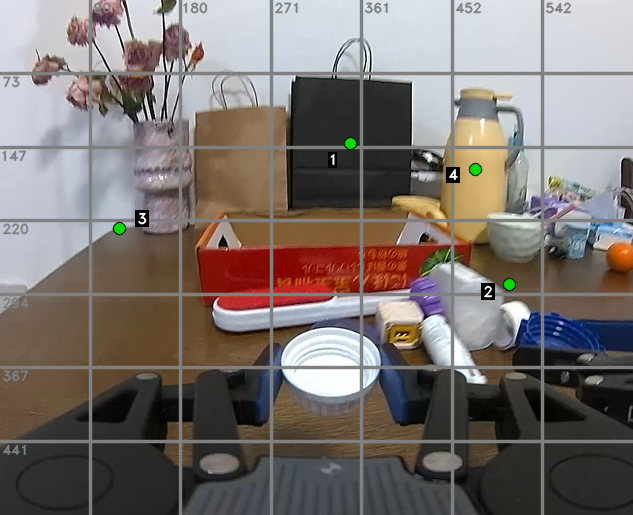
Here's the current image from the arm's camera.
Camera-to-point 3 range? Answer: 31.8 in
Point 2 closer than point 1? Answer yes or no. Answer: yes
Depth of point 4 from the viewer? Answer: 26.5 in
